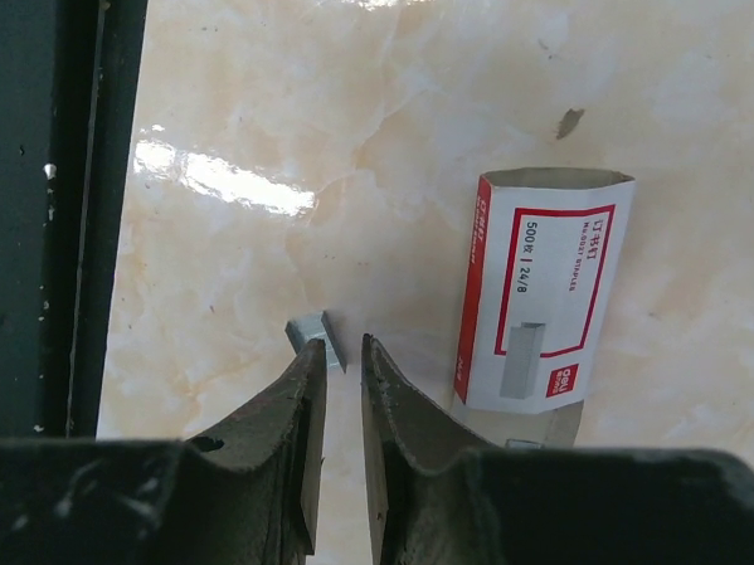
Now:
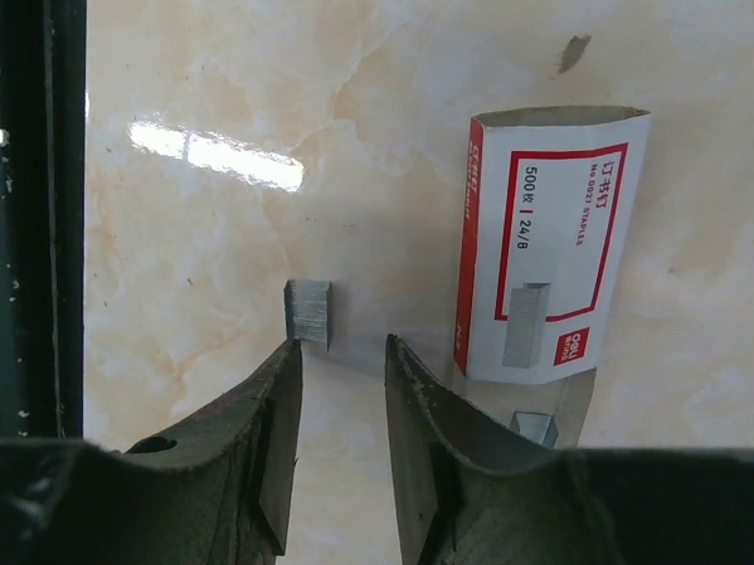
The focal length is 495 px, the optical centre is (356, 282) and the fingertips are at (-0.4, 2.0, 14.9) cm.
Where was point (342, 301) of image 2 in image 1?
[354, 331]
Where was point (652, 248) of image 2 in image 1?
[635, 294]
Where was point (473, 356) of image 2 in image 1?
[473, 387]
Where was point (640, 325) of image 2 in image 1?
[623, 363]
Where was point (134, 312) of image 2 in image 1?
[156, 335]
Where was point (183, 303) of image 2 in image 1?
[203, 329]
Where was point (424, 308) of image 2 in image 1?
[429, 341]
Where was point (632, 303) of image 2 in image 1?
[617, 343]
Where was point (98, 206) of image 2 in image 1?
[132, 236]
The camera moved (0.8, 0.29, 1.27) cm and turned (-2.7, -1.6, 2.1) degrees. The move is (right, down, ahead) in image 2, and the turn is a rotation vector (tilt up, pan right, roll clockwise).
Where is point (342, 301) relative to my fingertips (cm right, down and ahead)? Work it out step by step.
In image 1: (354, 331)
Lens distortion: small
Without the rotation = (354, 331) rotated by (2.7, 1.6, -2.1) degrees = (369, 307)
Disparity in x = 369 - 342 = 27 px
Pixels from centre = 369 - 356 = 13 px
Depth = (focal length * move right - pixels from centre * move ahead) / disparity = (495 * 0.8 - 13 * 1.27) / 27 = (396 - 16.51) / 27 = 379.49 / 27 = 14.1 cm
Right of the camera = (x - centre x) * depth / focal length = (342 - 356) * 14.1 / 495 = -0.4 cm
Down from the camera = (y - centre y) * depth / focal length = (301 - 282) * 14.1 / 495 = 0.5 cm
Offset = (right, down, depth) - fingertips = (-0.4, 0.5, 14.1) - (-0.4, 2.0, 14.9) = (0.0, -1.5, -0.8) cm
Between the fingers? maybe
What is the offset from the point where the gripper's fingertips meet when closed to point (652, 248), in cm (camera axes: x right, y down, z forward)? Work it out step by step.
In image 1: (635, 294)
Lens distortion: small, but the shift is too small to rely on once the turn is undone
Depth: about 13.2 cm
Right of the camera = (x - centre x) * depth / focal length = (652 - 356) * 13.2 / 495 = 7.9 cm
Down from the camera = (y - centre y) * depth / focal length = (248 - 282) * 13.2 / 495 = -0.9 cm
Offset = (right, down, depth) - fingertips = (7.9, -0.9, 13.2) - (-0.4, 2.0, 14.9) = (8.3, -2.9, -1.7) cm
Between the fingers? no
